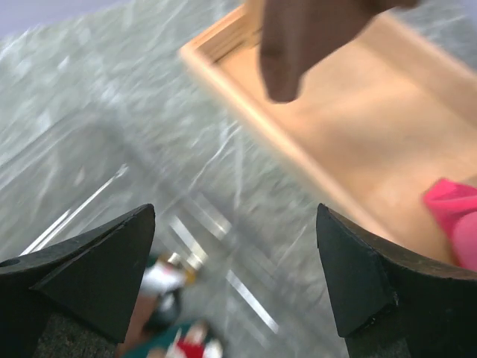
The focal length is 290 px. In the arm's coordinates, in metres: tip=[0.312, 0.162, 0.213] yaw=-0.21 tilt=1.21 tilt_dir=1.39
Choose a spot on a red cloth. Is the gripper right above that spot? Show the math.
Red cloth: at (451, 201)
Spot straight below the gripper: (256, 250)
Offset right in the picture ≈ 0.203 m
Offset up in the picture ≈ 0.042 m
Picture right, in the arm's axes = (cos(yaw), sin(yaw)) = (cos(-0.21), sin(-0.21)) = (0.978, -0.208)
Picture up, in the arm's axes = (-sin(yaw), cos(yaw)) = (0.208, 0.978)
Move = offset right · picture right + offset up · picture up = 0.203 · (0.978, -0.208) + 0.042 · (0.208, 0.978) = (0.207, -0.001) m
Target = tip + move = (0.312, 0.162) + (0.207, -0.001) = (0.519, 0.161) m
Distance to move = √(0.207² + (-0.001)²) = 0.207 m
Lined up (within 0.02 m)? 0.207 ≥ 0.02, so no
